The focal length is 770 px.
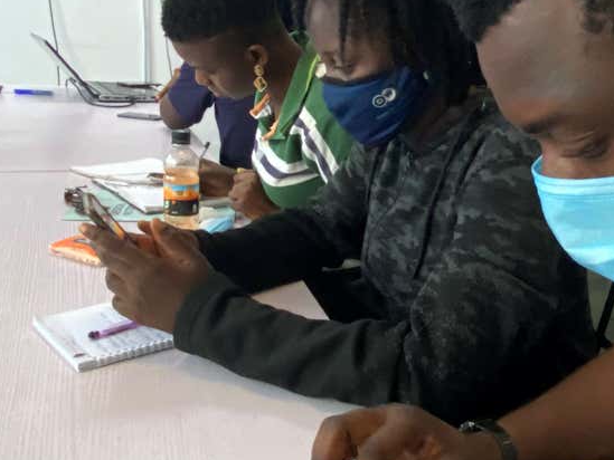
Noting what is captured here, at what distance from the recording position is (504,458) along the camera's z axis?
78cm

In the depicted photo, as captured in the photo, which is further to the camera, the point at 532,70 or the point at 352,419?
the point at 352,419

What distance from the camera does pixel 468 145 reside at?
108 centimetres

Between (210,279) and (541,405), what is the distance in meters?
0.44

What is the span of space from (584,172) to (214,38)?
1.36 m

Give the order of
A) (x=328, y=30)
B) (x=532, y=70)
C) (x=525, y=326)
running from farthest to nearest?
(x=328, y=30), (x=525, y=326), (x=532, y=70)

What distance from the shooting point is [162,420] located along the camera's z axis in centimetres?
85

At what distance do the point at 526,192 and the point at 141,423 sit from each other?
0.51 m

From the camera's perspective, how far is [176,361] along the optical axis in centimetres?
100

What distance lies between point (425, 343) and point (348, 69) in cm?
50

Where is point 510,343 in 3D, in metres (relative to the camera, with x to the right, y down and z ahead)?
(0.25, 0.14, 0.89)

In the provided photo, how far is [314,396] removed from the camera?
2.96 feet

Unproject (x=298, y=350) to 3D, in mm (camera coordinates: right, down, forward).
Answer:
(-4, 138, 907)

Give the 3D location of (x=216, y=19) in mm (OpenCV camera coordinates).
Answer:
(-193, -479, 1781)

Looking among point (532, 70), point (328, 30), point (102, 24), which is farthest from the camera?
point (102, 24)

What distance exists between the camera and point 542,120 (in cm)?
56

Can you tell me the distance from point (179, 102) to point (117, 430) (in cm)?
194

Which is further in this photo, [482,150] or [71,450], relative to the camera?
[482,150]

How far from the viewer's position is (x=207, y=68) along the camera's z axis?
1.90 metres

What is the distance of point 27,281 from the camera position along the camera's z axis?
4.12 ft

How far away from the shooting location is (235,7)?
1.78 meters

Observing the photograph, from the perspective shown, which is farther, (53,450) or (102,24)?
(102,24)

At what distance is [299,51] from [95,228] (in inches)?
35.4
